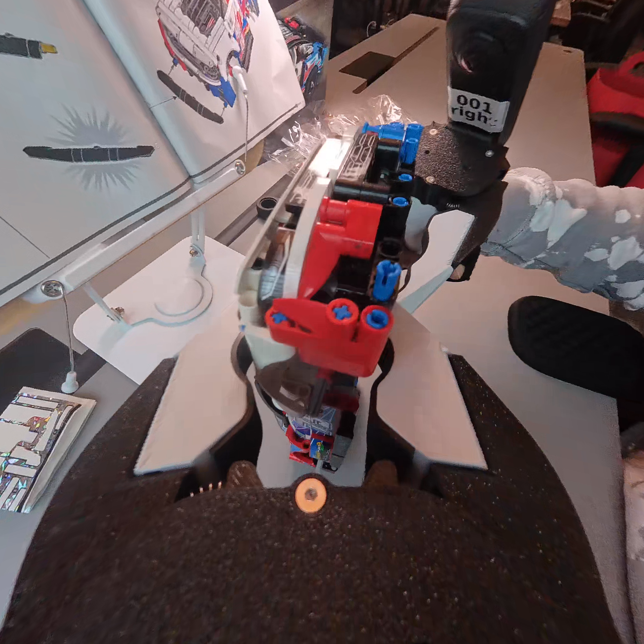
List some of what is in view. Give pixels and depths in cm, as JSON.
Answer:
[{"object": "brick-built race car", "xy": [324, 278], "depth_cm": 7.7}, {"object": "instruction booklet", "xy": [104, 122], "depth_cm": 18.6}]

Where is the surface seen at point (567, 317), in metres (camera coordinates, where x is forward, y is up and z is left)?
(0.384, 0.007, -0.349)

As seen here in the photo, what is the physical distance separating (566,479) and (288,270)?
1.293 ft

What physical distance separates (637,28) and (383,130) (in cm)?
318.6

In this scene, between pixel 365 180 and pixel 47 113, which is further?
pixel 47 113

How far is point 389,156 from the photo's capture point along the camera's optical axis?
14.7 cm

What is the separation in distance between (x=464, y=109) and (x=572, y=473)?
0.373m

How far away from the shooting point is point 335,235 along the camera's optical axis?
7.6cm

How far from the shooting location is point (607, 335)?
37.1cm

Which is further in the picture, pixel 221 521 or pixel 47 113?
pixel 47 113

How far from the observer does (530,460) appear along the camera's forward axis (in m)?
0.062

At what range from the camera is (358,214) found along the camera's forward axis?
0.256 feet

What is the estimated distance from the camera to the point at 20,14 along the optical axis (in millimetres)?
150

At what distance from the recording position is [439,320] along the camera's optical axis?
39.1 centimetres

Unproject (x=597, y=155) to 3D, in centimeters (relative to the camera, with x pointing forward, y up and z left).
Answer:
(82.4, 50.7, -84.1)

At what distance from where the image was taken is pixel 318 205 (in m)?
0.079

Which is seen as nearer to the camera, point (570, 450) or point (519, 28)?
point (519, 28)

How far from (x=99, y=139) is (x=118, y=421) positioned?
21.5cm
